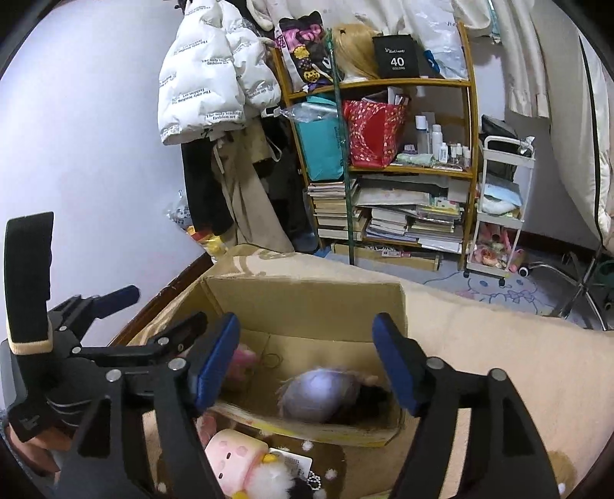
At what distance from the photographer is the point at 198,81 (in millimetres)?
531

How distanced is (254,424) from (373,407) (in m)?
0.124

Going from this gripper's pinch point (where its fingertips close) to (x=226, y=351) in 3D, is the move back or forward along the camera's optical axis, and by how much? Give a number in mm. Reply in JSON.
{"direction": "back", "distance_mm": 38}

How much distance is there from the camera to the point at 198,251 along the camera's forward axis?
1.238 m

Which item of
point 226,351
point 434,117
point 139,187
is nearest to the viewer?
point 226,351

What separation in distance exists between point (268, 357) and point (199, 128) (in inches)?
26.22

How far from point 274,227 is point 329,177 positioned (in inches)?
13.56

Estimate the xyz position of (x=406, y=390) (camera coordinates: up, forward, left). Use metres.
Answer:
(-0.049, 0.069, -0.036)

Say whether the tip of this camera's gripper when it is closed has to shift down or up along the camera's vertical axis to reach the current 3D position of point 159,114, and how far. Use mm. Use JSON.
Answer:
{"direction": "up", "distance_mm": 489}

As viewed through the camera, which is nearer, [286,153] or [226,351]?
[226,351]

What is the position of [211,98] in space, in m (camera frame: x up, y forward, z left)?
(0.469, 0.561, 0.285)

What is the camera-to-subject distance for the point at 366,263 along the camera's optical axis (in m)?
1.044

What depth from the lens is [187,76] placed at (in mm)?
515

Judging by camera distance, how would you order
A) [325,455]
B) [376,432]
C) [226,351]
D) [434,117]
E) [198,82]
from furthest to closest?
[434,117] → [198,82] → [325,455] → [376,432] → [226,351]

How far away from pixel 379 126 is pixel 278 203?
61.7cm

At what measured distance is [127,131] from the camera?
0.745m

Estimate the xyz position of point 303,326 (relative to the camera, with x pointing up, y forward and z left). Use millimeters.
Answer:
(-92, 294, 4)

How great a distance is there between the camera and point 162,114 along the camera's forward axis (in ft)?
1.826

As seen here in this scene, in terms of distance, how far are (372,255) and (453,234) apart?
37.5 cm

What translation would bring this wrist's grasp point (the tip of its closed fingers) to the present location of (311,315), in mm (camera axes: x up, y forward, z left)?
(-36, 147, -5)

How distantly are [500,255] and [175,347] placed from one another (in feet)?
3.585

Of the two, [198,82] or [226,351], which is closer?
[226,351]

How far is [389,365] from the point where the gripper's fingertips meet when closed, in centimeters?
5.5

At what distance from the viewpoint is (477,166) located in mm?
603

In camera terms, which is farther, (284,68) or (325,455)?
(284,68)

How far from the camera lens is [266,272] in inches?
18.24

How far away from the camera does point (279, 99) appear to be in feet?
2.409
